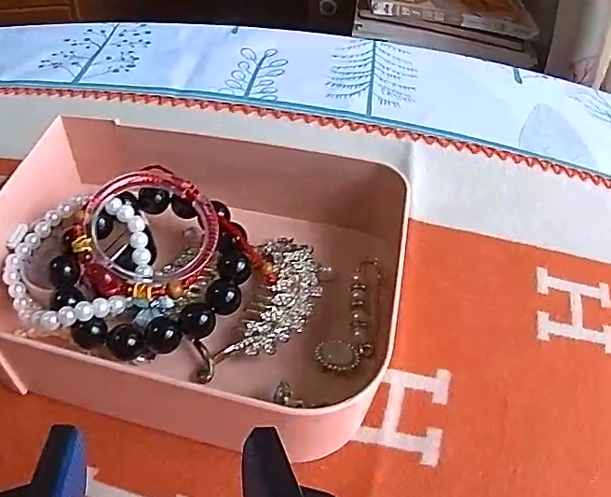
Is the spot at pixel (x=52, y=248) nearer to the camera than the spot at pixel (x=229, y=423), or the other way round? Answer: The spot at pixel (x=229, y=423).
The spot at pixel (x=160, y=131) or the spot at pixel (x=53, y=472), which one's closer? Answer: The spot at pixel (x=53, y=472).
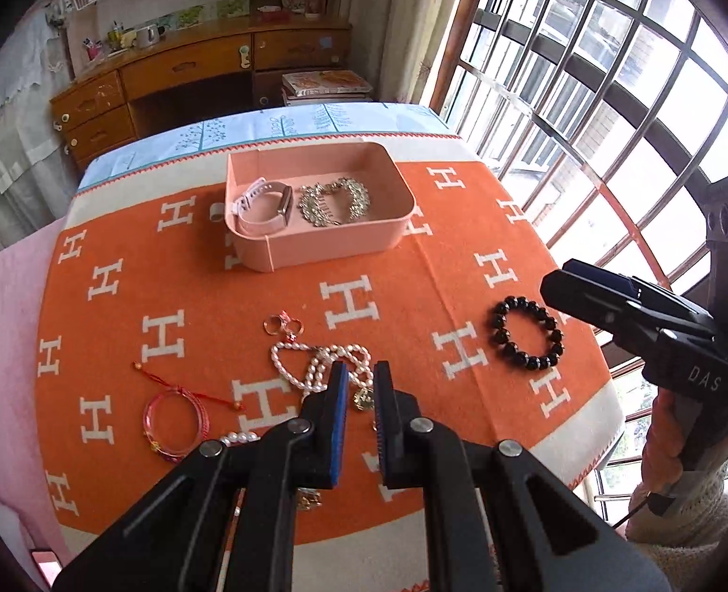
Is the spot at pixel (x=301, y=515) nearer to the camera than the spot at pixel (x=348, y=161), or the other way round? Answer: The spot at pixel (x=301, y=515).
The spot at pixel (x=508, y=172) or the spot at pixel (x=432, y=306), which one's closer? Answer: The spot at pixel (x=432, y=306).
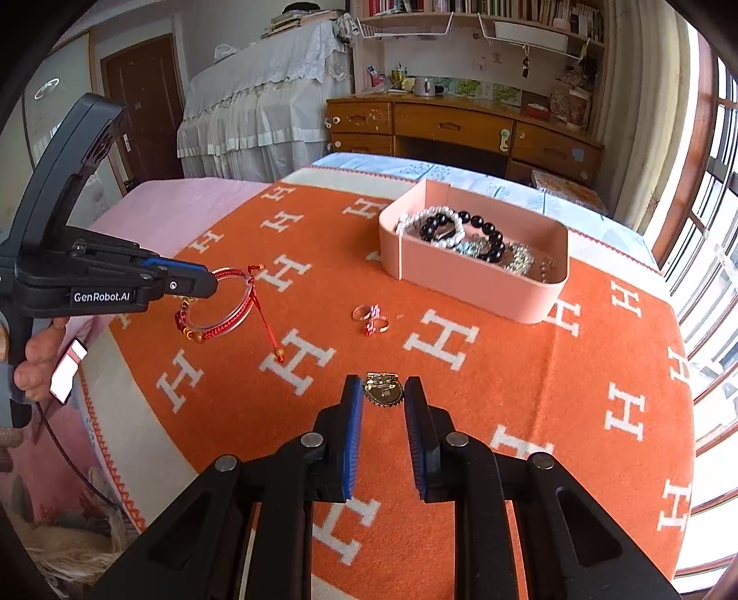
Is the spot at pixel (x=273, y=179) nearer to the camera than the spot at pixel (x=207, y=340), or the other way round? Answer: The spot at pixel (x=207, y=340).
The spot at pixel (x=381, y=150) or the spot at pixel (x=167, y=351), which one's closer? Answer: The spot at pixel (x=167, y=351).
